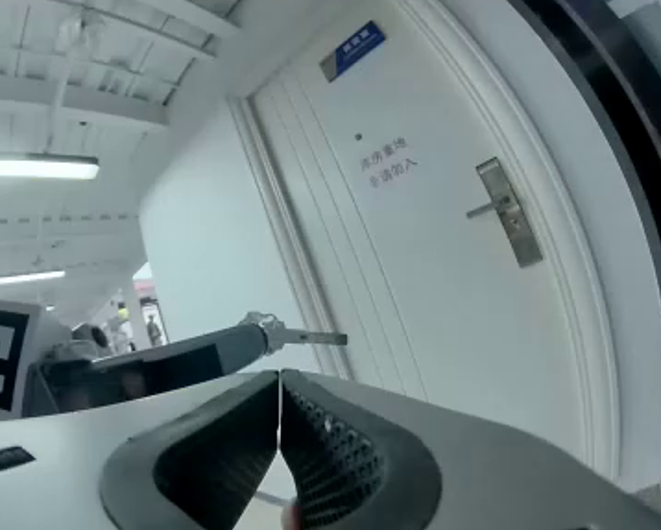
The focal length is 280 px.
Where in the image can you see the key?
[314, 338]

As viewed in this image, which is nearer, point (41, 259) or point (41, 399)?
point (41, 399)

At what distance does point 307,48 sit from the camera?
102.0 centimetres

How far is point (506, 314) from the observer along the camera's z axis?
2.715 feet

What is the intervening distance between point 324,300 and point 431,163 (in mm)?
637

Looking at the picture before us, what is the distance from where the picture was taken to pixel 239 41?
116.1 centimetres

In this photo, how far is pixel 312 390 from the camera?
0.295 ft

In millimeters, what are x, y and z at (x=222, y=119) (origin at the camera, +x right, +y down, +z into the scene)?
(-543, -765, 1257)

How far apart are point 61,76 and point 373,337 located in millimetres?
1896

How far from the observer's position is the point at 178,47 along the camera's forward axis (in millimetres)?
1121

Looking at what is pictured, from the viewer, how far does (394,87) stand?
897 millimetres

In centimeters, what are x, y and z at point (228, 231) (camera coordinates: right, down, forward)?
(-50.0, -16.1, 129.8)

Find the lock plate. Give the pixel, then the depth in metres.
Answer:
[508, 211], 0.789 metres

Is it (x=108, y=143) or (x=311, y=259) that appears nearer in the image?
(x=311, y=259)

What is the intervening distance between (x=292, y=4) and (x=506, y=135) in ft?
3.661

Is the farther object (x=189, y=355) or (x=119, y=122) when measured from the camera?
(x=119, y=122)

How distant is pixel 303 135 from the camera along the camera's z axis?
3.579 ft

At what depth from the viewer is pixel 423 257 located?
93.3 cm

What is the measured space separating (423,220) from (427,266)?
15.1cm
